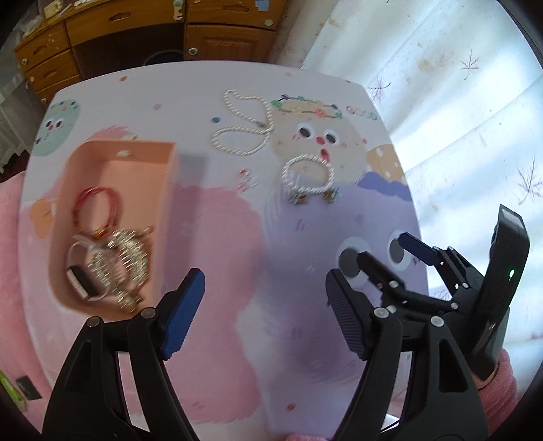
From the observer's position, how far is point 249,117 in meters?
0.271

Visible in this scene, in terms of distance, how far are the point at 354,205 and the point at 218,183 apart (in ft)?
0.614

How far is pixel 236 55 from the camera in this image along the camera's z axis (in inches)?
25.83

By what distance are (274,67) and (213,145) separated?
0.216 metres

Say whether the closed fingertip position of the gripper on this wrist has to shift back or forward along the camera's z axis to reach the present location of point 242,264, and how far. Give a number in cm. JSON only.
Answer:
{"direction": "forward", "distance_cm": 8.8}

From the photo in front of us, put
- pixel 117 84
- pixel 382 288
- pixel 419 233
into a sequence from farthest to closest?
pixel 419 233 → pixel 117 84 → pixel 382 288

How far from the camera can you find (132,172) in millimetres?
205

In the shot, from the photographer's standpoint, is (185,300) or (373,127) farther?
(373,127)

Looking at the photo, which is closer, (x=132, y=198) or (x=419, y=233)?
(x=132, y=198)

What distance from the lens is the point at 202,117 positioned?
0.824ft

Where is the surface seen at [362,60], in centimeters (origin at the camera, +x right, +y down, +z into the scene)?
(22.8, -36.3, 35.8)

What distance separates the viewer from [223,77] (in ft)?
0.922

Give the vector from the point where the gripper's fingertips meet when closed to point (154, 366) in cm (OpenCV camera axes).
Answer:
(-3.6, 1.4, -8.5)

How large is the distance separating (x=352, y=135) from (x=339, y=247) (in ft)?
0.646

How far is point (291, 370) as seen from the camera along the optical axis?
198 mm

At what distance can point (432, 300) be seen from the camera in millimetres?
115

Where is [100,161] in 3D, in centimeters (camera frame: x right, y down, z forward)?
(-20.4, -6.4, 19.1)

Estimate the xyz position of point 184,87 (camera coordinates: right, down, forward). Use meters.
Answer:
(-0.125, -0.191, 0.257)

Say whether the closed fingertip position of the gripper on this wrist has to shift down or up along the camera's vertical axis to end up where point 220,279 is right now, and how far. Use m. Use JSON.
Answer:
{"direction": "down", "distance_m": 0.035}

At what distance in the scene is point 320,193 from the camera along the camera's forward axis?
26.9 cm

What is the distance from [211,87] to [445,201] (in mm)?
422

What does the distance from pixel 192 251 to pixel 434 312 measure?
0.235m

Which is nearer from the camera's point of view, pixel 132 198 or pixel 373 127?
pixel 132 198

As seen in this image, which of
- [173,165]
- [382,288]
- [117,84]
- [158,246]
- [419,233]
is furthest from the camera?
[419,233]

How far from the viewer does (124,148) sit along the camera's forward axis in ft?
0.590

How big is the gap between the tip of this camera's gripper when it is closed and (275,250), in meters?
0.103

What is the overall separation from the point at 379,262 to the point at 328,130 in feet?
0.751
